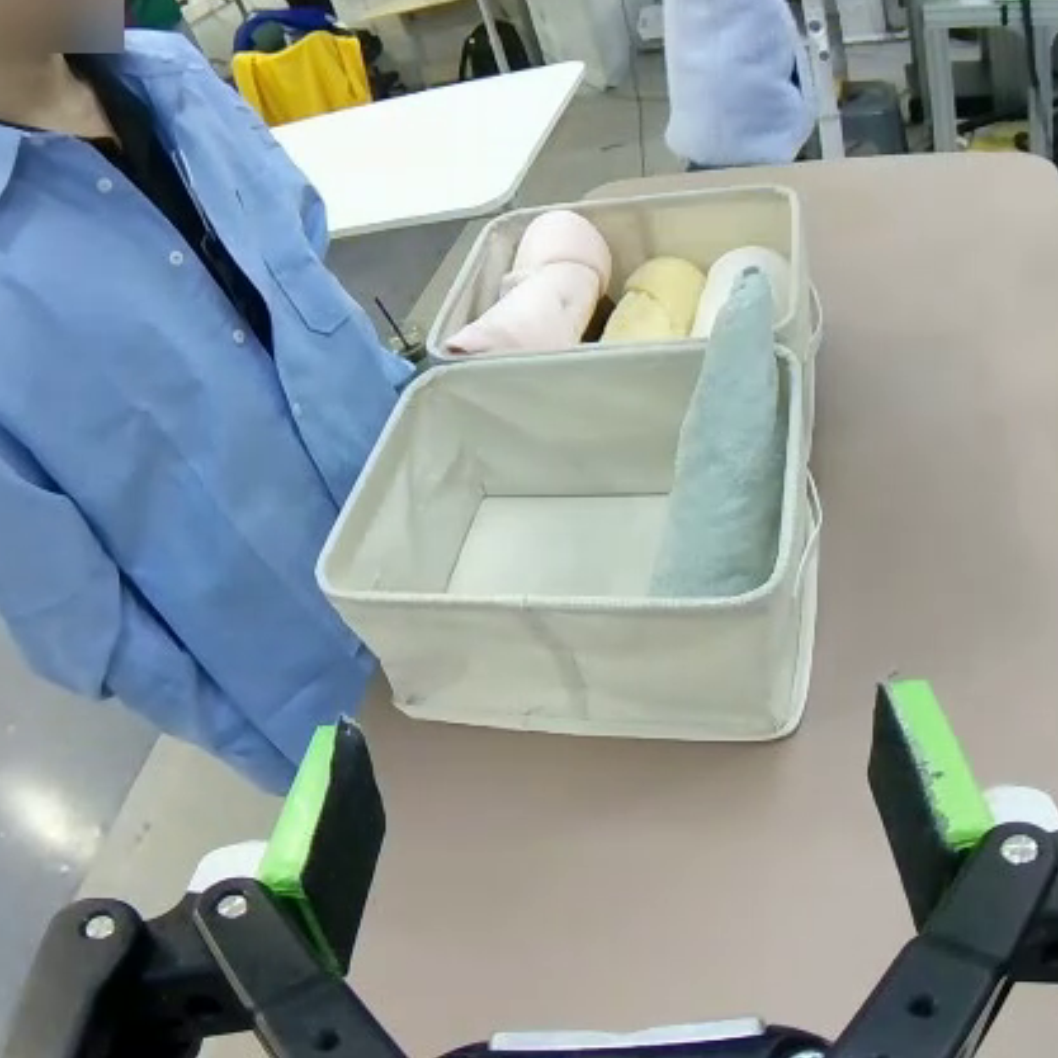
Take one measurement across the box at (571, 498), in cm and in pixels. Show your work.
Actual size ≈ 25.7 cm
Edges: (560, 731), (578, 356)
Apparent size = sqrt((578 - 560)^2 + (731 - 356)^2) = 375 px
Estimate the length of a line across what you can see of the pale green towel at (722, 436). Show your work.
Actual size ≈ 6.2 cm
Edges: (682, 428), (781, 449)
Apparent size = sqrt((781 - 682)^2 + (449 - 428)^2) = 101 px
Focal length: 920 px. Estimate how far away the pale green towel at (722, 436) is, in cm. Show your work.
Depth = focal length * actual size / apparent size = 920 * 6.2 / 101 = 56.5 cm
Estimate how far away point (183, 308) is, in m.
0.65
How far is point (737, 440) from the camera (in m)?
0.53
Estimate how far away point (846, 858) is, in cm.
46.4
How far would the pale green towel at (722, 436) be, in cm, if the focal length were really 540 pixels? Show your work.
Depth = focal length * actual size / apparent size = 540 * 6.2 / 101 = 33.1 cm
